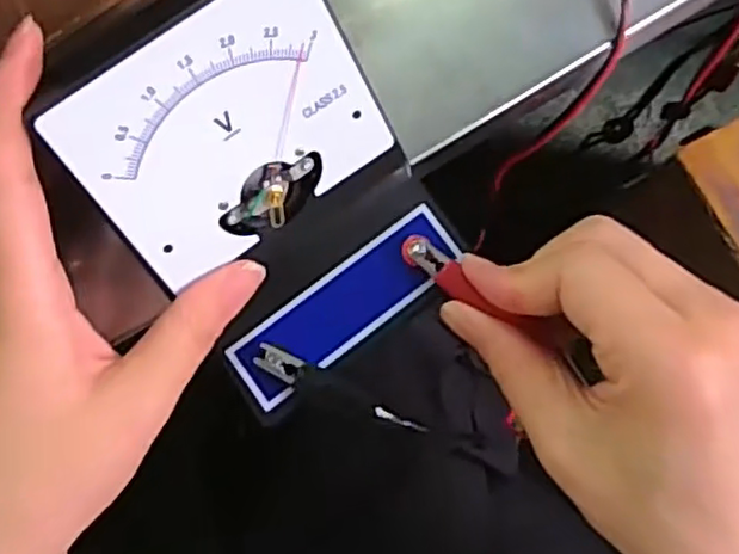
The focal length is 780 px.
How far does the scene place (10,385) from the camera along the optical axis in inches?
9.11

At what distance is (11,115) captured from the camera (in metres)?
0.21

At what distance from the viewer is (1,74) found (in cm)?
21.1

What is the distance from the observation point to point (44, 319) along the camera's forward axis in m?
0.23

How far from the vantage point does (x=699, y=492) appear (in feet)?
0.77

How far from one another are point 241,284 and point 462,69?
0.425 ft

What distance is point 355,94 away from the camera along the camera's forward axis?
25.5 centimetres

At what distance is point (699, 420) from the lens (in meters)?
0.23

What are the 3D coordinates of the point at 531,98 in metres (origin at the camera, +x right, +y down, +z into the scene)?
(0.065, -0.073, 0.313)

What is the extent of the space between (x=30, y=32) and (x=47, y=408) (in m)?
0.11

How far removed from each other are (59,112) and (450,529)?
1.151 ft

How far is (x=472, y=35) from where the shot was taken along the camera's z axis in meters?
0.32

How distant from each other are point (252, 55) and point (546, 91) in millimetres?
137

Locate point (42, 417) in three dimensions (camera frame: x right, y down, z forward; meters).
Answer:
(-0.096, 0.040, 0.233)

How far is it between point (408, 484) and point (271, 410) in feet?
0.72

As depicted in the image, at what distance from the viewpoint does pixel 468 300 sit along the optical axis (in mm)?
273

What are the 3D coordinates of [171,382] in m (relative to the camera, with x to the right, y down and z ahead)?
(-0.064, 0.032, 0.255)
